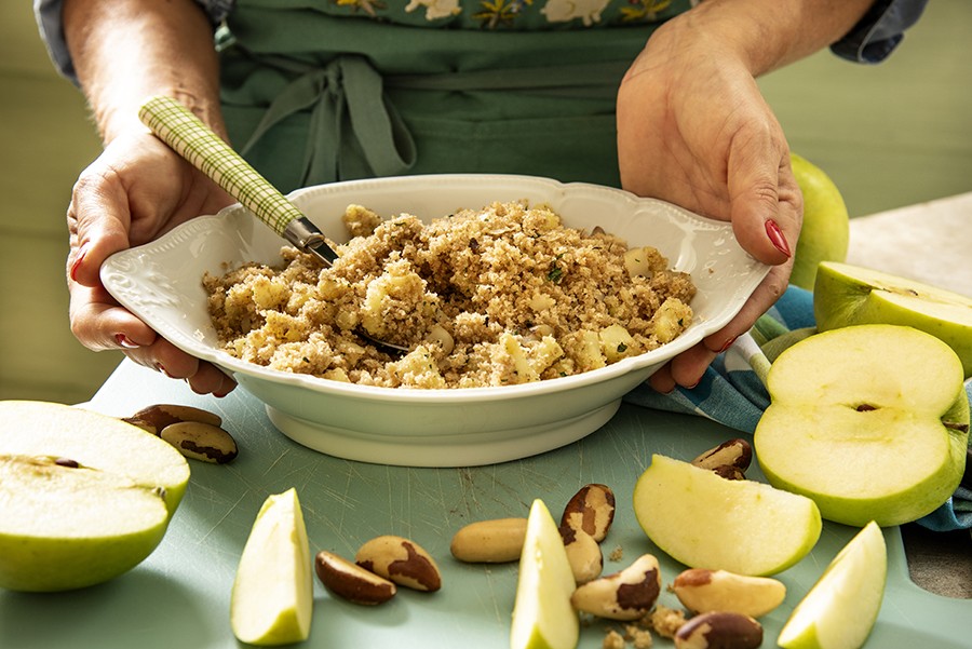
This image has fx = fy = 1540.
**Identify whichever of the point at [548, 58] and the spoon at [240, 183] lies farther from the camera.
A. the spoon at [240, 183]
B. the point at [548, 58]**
B

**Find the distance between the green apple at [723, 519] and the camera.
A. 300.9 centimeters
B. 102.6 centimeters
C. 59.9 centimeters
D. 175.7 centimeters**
C

